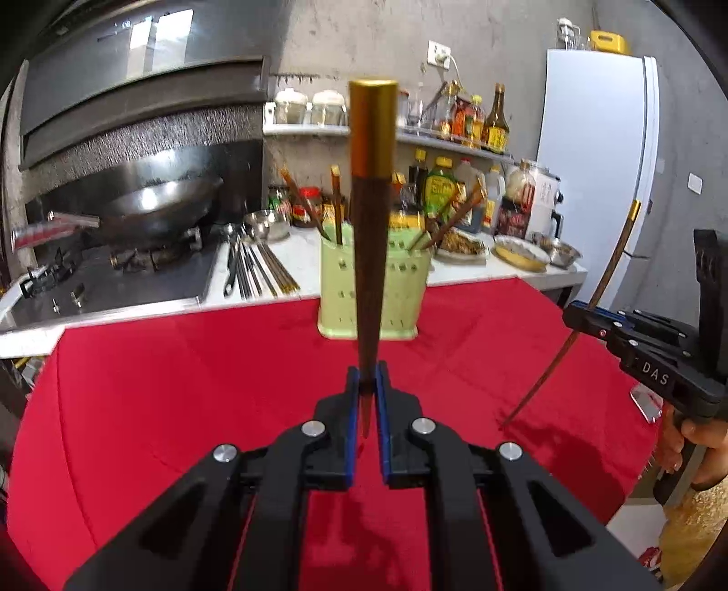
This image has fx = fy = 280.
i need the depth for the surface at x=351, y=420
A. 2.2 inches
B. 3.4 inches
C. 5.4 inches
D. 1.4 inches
B
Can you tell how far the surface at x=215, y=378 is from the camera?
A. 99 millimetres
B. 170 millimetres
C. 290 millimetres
C
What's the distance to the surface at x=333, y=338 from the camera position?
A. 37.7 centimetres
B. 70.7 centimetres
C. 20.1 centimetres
A
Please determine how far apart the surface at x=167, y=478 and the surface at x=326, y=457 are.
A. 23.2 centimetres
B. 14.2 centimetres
A
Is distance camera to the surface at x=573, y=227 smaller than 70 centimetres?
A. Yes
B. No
B
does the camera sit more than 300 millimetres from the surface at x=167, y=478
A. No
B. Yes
A
